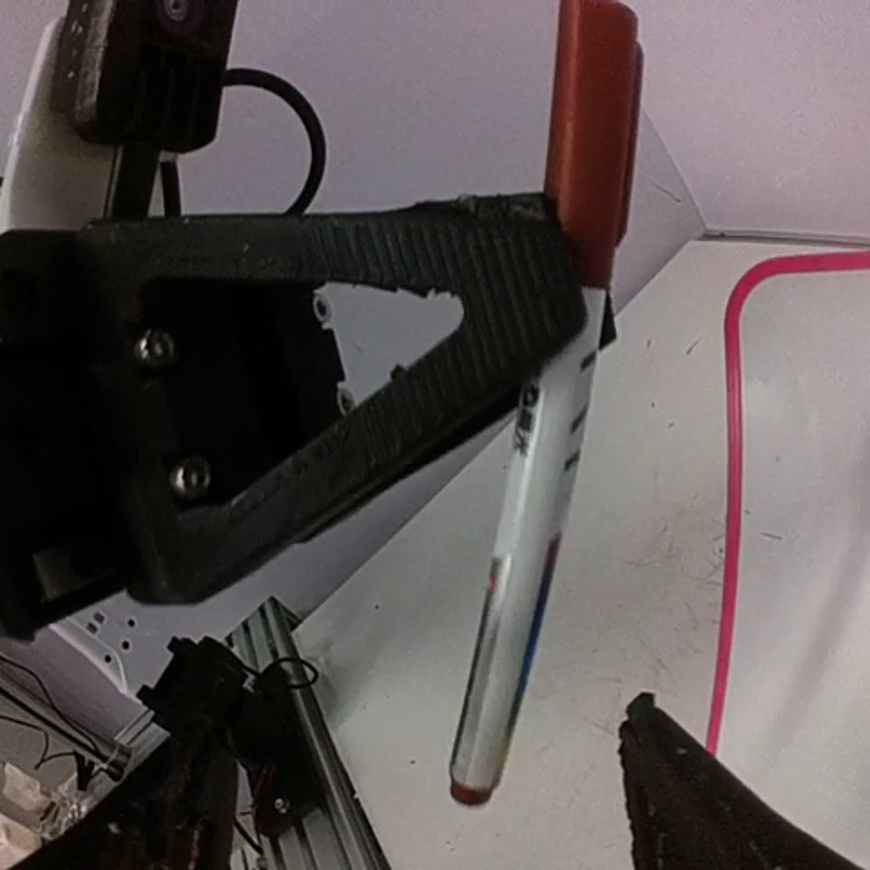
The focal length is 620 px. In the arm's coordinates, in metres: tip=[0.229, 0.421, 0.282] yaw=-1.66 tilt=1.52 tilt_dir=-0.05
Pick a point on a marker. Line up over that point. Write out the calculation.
Marker: at (599, 53)
Going straight down, the gripper lands at: (474, 774)
Error right in the image: about 0.076 m
Error up in the image: about 0.030 m
Image right, in the arm's axes = (cos(yaw), sin(yaw)) = (cos(-1.66), sin(-1.66)) = (-0.089, -0.996)
Image up, in the arm's axes = (-sin(yaw), cos(yaw)) = (0.996, -0.089)
Move = error right * image right + error up * image up = 0.076 * (-0.089, -0.996) + 0.030 * (0.996, -0.089) = (0.023, -0.078) m
Target = tip + move = (0.229, 0.421) + (0.023, -0.078) = (0.252, 0.343) m
Length of the move = sqrt(0.023^2 + (-0.078)^2) = 0.081 m
Lined up before the move (within 0.02 m)? 0.081 >= 0.02, so no
